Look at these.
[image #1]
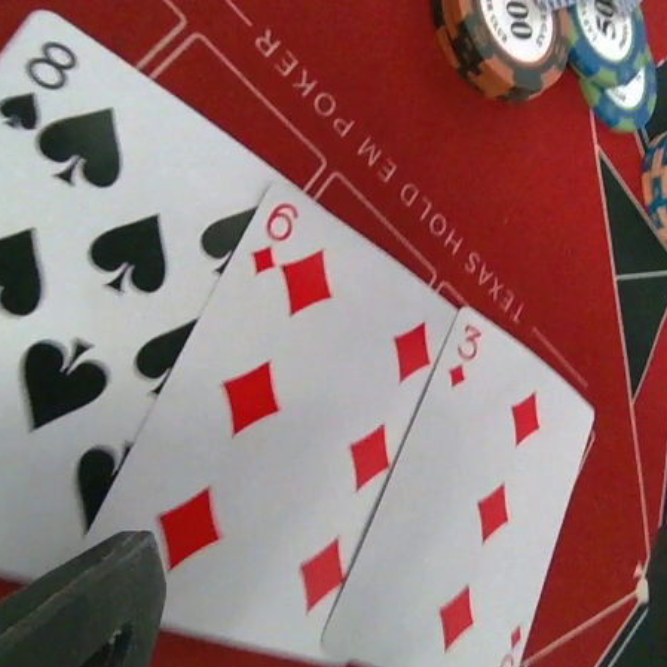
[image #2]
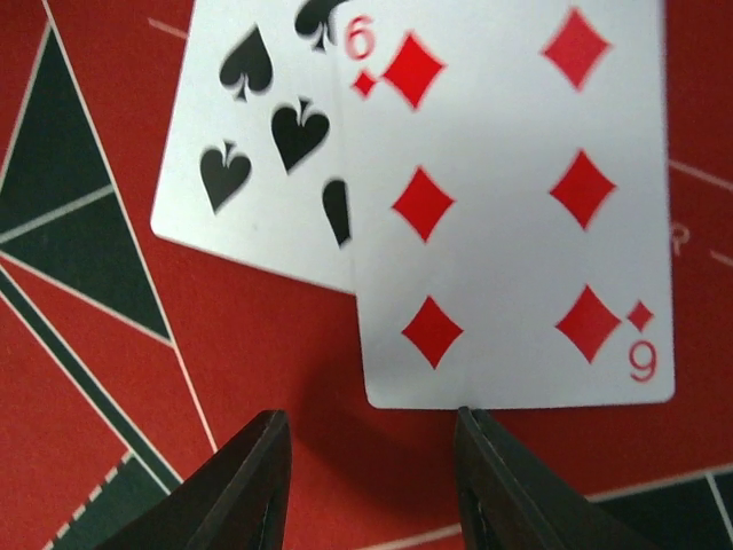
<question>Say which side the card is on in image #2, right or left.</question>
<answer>Right.</answer>
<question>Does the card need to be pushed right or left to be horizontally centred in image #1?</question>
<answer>Left.</answer>
